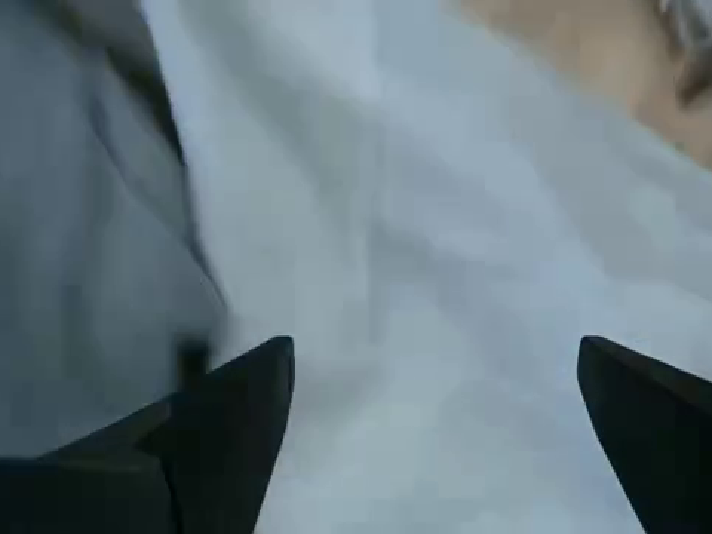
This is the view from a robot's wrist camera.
Query: Quick one: depth of the surface at (356, 138)?
Result: Approximately 25.1 cm
Query: What is the depth value of the surface at (442, 411)?
Result: Approximately 24.4 cm
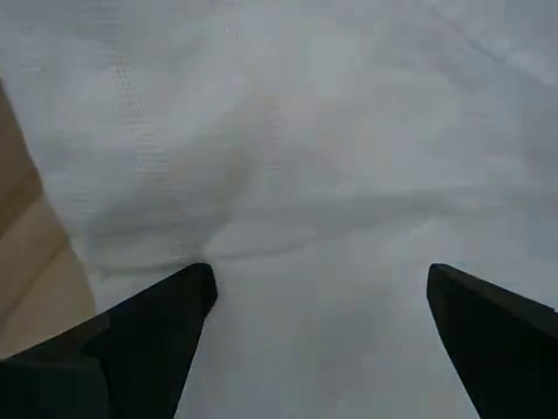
Query: Quick one: depth of the surface at (499, 19)?
Result: Approximately 13.9 cm
Query: What is the depth value of the surface at (237, 19)?
Result: Approximately 10.9 cm
